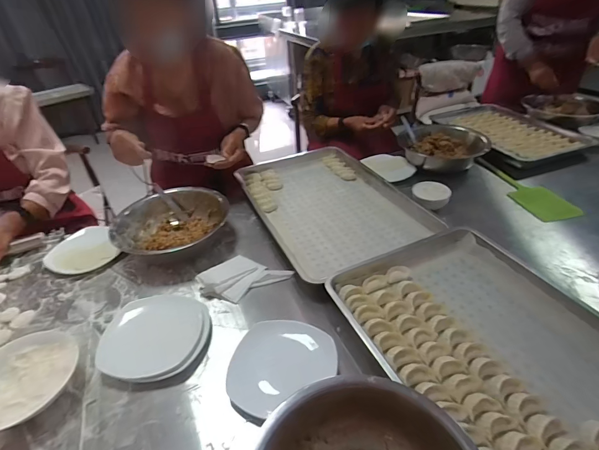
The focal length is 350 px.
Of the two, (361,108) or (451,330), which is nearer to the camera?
(451,330)

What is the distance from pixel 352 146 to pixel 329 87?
0.842ft

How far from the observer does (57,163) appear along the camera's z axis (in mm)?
1027

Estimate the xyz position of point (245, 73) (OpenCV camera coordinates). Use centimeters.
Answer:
(-16.4, -46.0, 106.5)

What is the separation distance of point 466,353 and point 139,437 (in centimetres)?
53.6

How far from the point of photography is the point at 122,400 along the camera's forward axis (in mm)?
584

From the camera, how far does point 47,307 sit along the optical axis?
760mm

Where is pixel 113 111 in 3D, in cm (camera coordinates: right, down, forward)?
(-56.0, -34.2, 105.4)

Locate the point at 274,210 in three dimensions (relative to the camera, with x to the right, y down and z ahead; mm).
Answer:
(-72, -43, 1024)

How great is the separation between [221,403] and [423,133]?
1.121 metres

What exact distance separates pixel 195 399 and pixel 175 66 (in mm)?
877

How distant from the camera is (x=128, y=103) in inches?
41.37

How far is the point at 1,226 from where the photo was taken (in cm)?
89.7

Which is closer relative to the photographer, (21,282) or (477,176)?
(21,282)

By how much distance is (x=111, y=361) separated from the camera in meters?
0.619

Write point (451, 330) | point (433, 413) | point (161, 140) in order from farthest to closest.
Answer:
point (161, 140) > point (451, 330) > point (433, 413)

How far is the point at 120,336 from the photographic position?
64.2 centimetres

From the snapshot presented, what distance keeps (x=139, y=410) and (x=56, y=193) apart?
744mm

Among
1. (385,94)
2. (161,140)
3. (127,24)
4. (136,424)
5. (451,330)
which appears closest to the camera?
(136,424)

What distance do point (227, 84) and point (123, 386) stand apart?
33.07 inches

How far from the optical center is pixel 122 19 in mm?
925

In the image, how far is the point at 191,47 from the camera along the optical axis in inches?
38.92

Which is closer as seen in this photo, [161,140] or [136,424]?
[136,424]
